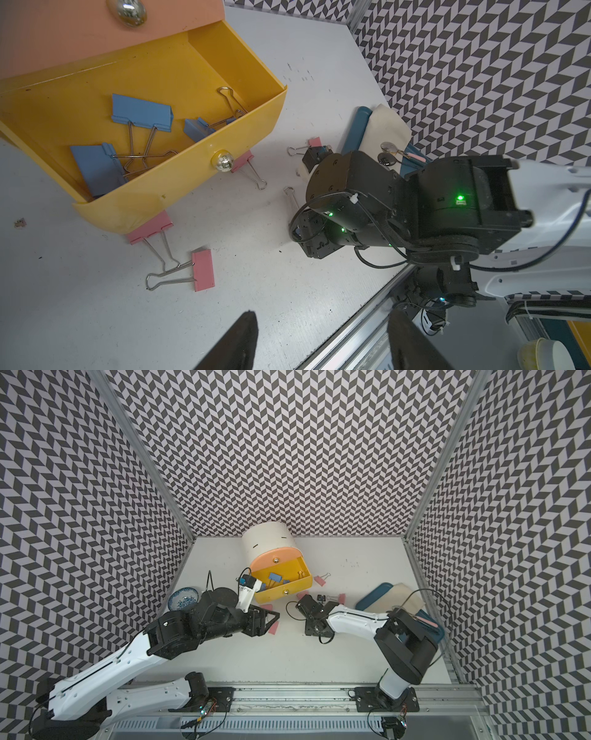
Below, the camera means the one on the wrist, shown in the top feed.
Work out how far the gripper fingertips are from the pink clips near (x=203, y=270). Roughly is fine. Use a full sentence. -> The separation between the fingertips and the pink clips near (x=203, y=270) measures 26 centimeters.
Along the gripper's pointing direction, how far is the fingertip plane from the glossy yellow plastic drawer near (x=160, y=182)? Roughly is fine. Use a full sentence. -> Measured along the approach axis, the fingertips are short of the glossy yellow plastic drawer near (x=160, y=182) by 10 centimeters.
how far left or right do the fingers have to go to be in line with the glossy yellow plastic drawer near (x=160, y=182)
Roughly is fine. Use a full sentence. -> The left/right gap between the gripper fingers and the glossy yellow plastic drawer near (x=160, y=182) measures 13 centimeters to the left.
